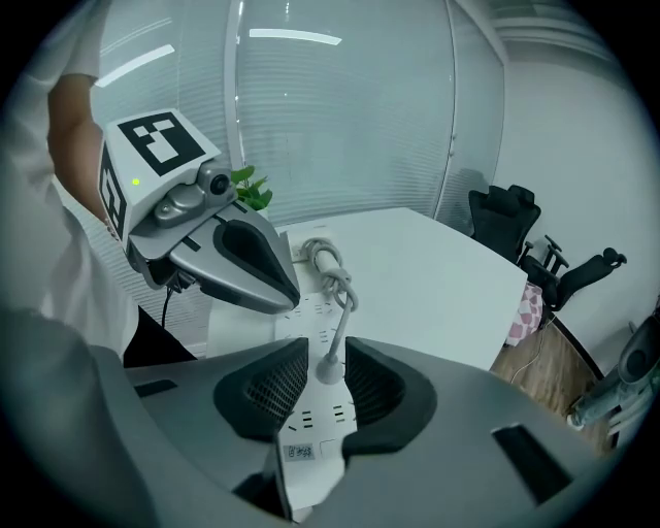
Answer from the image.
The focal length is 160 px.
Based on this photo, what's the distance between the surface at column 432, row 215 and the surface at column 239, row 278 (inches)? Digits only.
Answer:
46
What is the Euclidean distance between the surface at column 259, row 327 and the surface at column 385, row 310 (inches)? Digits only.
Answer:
8
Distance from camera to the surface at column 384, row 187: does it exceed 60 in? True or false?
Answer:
False.
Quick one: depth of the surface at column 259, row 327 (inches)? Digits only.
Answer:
9
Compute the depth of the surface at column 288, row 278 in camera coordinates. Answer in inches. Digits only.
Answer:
5
